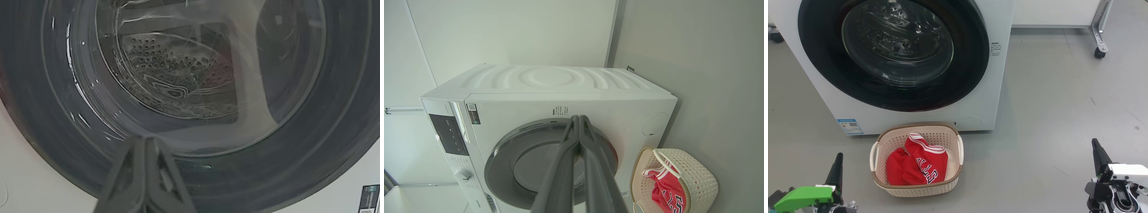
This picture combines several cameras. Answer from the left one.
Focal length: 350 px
From the lens, the door seen at 379,17 is about 35.9 centimetres away.
From the lens, the point at 205,59 is about 44.8 centimetres away.
The distance from the camera to the point at 256,92 is 44.1 centimetres.
By my estimate, the point at 279,158 is 43.7 centimetres from the camera.
Measured in 3D, the distance from the door seen at 379,17 to the point at 256,92 is 14.9 centimetres.
The depth of the point at 355,17 is 36.3 centimetres.
The distance from the camera to the point at 35,53 is 37.5 centimetres.
